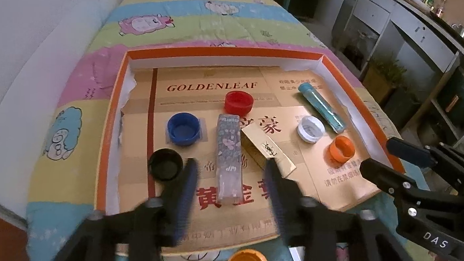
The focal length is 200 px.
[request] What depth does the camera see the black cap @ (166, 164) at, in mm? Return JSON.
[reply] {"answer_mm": 160}
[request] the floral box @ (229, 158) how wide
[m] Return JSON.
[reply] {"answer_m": 0.021}
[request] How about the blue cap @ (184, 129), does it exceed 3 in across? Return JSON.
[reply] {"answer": false}
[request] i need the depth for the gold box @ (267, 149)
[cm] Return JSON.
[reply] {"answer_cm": 17.4}
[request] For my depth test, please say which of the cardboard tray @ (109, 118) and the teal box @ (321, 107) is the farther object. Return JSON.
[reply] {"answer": "teal box"}
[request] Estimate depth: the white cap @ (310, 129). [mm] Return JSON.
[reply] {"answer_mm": 213}
